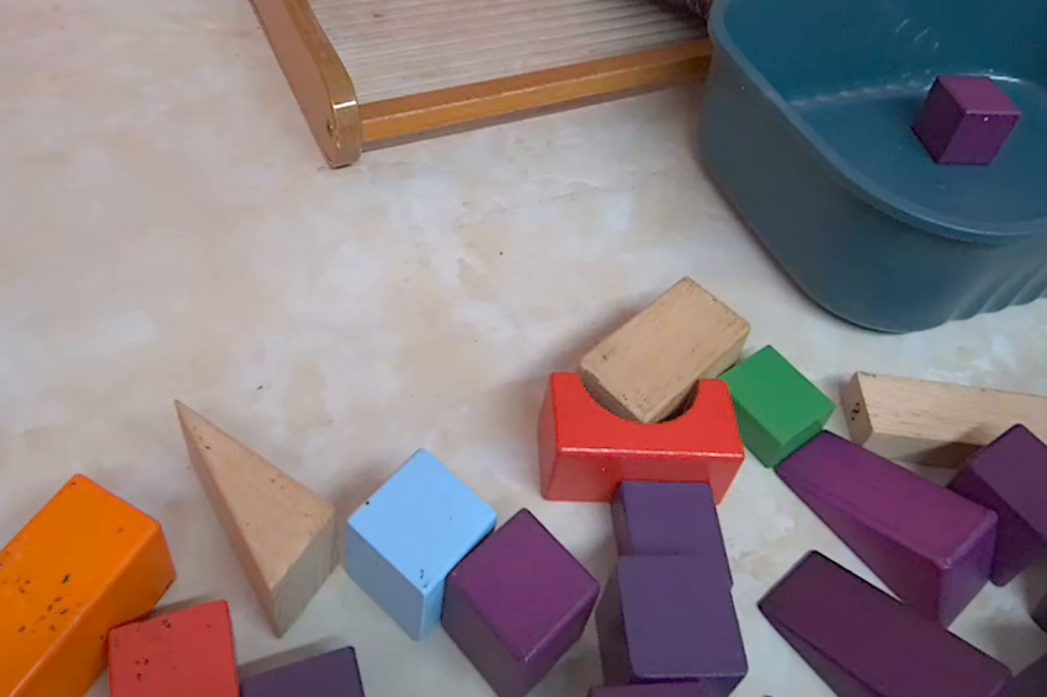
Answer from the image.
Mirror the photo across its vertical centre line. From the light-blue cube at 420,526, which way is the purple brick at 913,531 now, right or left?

Left

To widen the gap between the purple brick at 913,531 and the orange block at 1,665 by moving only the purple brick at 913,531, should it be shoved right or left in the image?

Right

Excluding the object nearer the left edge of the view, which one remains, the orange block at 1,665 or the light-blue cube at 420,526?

The light-blue cube

